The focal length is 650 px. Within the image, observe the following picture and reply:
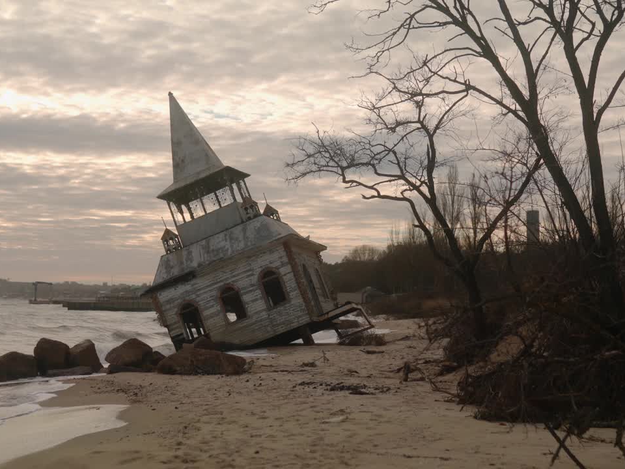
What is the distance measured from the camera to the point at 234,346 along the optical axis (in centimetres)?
2404

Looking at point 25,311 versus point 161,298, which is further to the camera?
point 25,311

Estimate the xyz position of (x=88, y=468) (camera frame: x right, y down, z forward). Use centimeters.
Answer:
(-225, 235, 661)

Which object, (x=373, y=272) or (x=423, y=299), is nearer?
(x=423, y=299)

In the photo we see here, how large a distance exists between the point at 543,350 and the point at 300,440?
2.80m

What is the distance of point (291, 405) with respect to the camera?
32.2ft

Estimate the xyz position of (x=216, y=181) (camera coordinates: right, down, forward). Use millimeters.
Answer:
(-3831, -2118, 26125)

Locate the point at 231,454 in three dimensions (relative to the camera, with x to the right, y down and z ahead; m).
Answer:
(-0.83, 2.26, 6.72)

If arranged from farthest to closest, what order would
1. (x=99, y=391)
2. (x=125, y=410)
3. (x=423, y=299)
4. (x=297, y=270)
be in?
(x=423, y=299) → (x=297, y=270) → (x=99, y=391) → (x=125, y=410)

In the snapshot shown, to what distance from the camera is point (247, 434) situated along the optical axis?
766 centimetres

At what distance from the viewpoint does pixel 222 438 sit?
24.7 feet

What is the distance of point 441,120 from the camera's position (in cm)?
1396

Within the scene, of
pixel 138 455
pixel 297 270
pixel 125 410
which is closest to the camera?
pixel 138 455

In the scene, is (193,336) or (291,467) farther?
(193,336)

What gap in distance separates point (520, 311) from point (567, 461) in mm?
2138

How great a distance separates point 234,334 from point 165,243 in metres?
4.76

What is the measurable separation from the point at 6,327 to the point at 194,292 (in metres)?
20.6

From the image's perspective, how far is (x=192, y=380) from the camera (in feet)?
48.2

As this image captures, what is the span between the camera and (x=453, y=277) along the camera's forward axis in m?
17.8

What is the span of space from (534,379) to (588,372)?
56 cm

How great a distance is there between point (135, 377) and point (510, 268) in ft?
32.5

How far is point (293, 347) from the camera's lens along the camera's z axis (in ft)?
78.9

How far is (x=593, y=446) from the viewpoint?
626 centimetres
